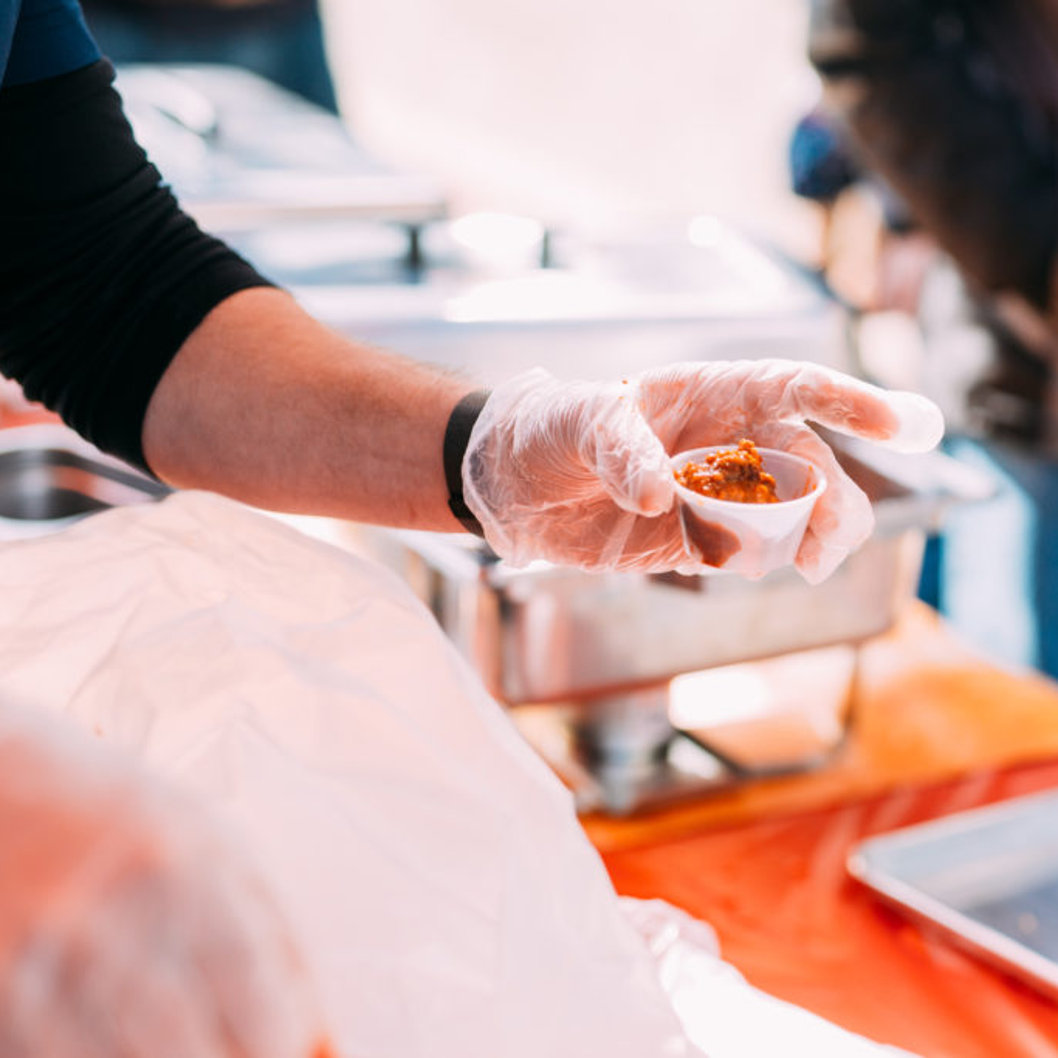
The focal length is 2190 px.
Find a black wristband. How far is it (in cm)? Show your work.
Location: (457, 456)
Endpoints: (459, 522), (467, 394)
Span in pixels = √((467 - 459)² + (522 - 394)²) = 128 px
Real span ≈ 6.2 cm
Distance from the camera = focal length · real span / span in pixels = 2190 · 6.2 / 128 = 106.1 cm
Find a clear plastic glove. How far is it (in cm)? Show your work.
Location: (629, 442)
Endpoints: (467, 479), (942, 422)
Span in pixels = √((942 - 467)² + (479 - 422)²) = 478 px
Real span ≈ 22.5 cm
Distance from the camera = focal length · real span / span in pixels = 2190 · 22.5 / 478 = 103.1 cm
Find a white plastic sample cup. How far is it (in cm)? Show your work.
Location: (750, 521)
Endpoints: (685, 533), (823, 491)
Span in pixels = √((823 - 685)² + (533 - 491)²) = 144 px
Real span ≈ 6.5 cm
Distance from the camera = focal length · real span / span in pixels = 2190 · 6.5 / 144 = 98.9 cm
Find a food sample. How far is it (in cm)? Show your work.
Location: (730, 474)
Endpoints: (674, 471), (773, 479)
Span in pixels = √((773 - 674)² + (479 - 471)²) = 99 px
Real span ≈ 4.6 cm
Distance from the camera = focal length · real span / span in pixels = 2190 · 4.6 / 99 = 101.8 cm
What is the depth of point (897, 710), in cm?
146.6
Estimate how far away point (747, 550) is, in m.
0.985
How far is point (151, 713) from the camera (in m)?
0.953
